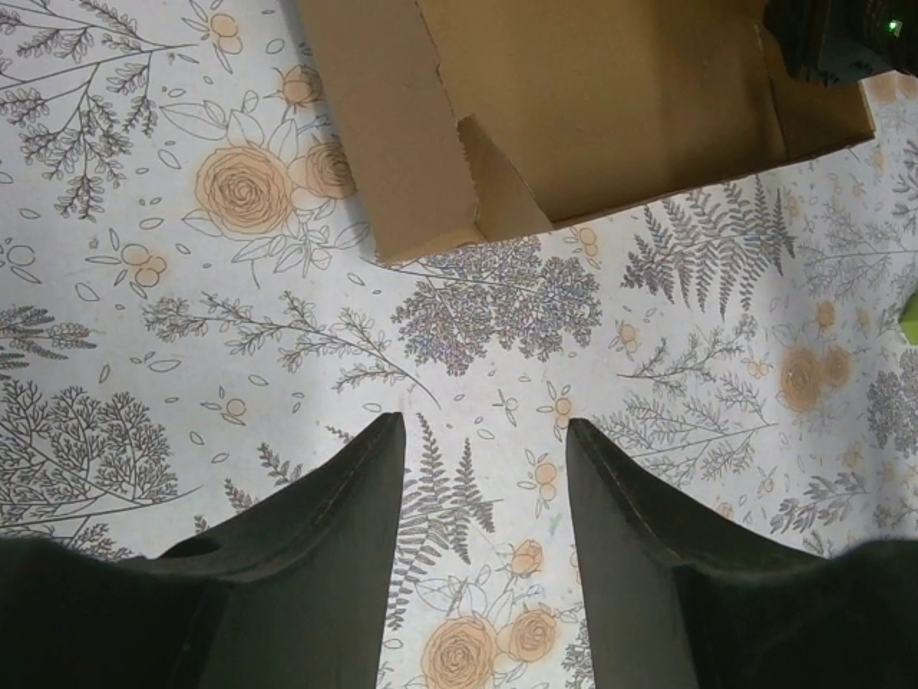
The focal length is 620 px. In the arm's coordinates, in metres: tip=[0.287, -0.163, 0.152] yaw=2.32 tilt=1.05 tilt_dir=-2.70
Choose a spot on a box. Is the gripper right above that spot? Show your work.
Box: at (534, 114)
Spot straight below the gripper: (341, 421)
Error right in the picture ~ 0.095 m
Error up in the picture ~ 0.163 m
Picture right, in the arm's axes = (cos(yaw), sin(yaw)) = (cos(2.32), sin(2.32)) = (-0.681, 0.732)
Picture up, in the arm's axes = (-sin(yaw), cos(yaw)) = (-0.732, -0.681)
Move = error right * picture right + error up * picture up = 0.095 * (-0.681, 0.732) + 0.163 * (-0.732, -0.681) = (-0.184, -0.041) m
New position = tip + move = (0.287, -0.163) + (-0.184, -0.041) = (0.103, -0.204) m
Length of the move = sqrt((-0.184)**2 + (-0.041)**2) = 0.189 m
Lined up (within 0.02 m)? 0.189 >= 0.02, so no
